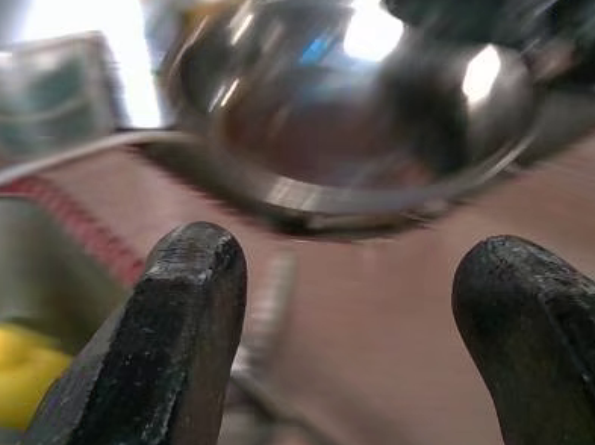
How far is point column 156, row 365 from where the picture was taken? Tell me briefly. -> In this image, the depth of point column 156, row 365 is roughly 6.4 centimetres.
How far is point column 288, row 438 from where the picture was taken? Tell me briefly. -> In this image, the depth of point column 288, row 438 is roughly 23.0 centimetres.
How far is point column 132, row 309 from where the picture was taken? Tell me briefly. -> In this image, the depth of point column 132, row 309 is roughly 7.2 centimetres.
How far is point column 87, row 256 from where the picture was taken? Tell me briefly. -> In this image, the depth of point column 87, row 256 is roughly 40.9 centimetres.
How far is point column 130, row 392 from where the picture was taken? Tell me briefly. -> In this image, the depth of point column 130, row 392 is roughly 6.1 centimetres.
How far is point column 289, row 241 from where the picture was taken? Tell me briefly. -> In this image, the depth of point column 289, row 241 is roughly 35.2 centimetres.
